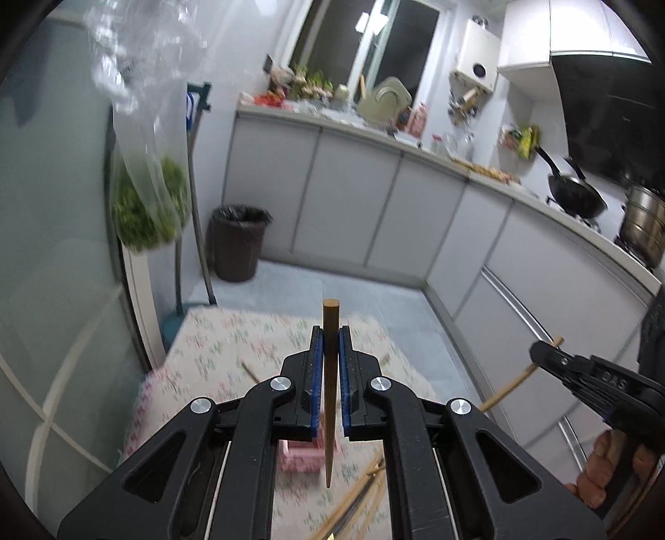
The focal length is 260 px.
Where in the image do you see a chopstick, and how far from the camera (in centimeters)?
(331, 374), 12.1 centimeters

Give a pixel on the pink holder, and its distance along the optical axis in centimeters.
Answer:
[299, 455], 26.9 centimeters

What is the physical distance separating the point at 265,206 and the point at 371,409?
125.1 centimetres

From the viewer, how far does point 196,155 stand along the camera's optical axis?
0.727 metres

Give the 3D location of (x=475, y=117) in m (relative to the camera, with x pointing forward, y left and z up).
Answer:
(1.464, -1.086, 1.168)

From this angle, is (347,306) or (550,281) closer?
(550,281)

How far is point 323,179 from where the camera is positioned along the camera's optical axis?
1172 mm

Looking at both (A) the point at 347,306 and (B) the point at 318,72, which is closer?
(A) the point at 347,306

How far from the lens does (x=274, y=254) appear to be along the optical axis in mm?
1360

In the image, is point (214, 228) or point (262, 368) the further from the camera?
point (214, 228)

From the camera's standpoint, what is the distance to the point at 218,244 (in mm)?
1048

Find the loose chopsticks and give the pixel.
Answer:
[349,502]

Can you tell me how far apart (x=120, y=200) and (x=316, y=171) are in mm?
1040

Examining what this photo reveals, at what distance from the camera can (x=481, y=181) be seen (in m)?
1.072

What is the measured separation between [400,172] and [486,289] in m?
0.693

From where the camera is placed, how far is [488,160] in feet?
4.524

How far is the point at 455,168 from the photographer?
1.153 metres

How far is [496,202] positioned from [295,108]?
1.250m

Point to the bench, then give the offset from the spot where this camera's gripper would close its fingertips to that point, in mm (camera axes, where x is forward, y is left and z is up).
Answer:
(232, 344), offset (378, 215, -124)

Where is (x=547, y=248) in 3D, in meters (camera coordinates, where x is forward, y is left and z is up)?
(0.676, -0.769, 0.082)

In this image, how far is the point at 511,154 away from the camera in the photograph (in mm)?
1304
